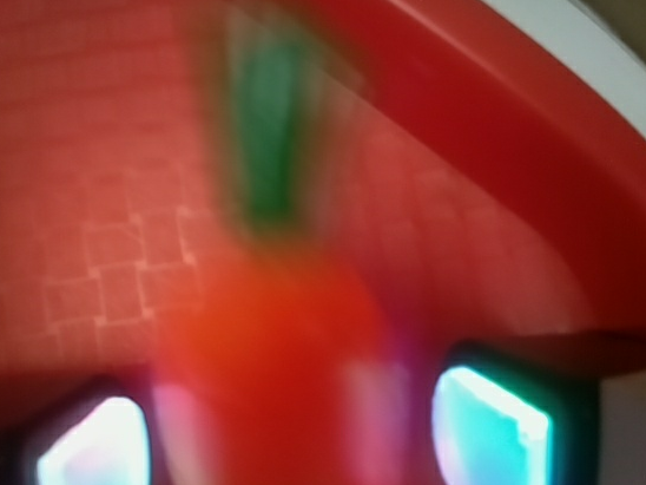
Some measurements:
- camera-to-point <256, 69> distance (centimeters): 7.3
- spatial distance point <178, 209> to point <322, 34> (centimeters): 4.3
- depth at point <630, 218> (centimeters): 6.5
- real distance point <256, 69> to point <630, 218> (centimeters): 7.1
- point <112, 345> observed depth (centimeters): 6.2
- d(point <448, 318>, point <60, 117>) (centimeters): 8.0
